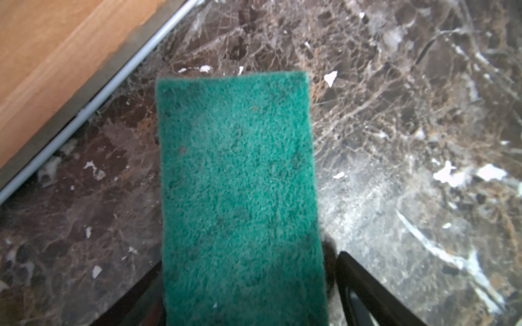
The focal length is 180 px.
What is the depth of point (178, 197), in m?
0.080
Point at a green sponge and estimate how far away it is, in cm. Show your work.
Position in the image: (243, 272)
Endpoints: (162, 206), (315, 197)
Size in pixels = sqrt((315 - 162)^2 + (206 - 197)^2) = 153 px
Real size ≈ 6.7 cm
Depth = focal length * real size / size in pixels = 180 * 6.7 / 153 = 7.9 cm
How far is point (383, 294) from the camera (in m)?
0.065
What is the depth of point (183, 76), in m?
0.103
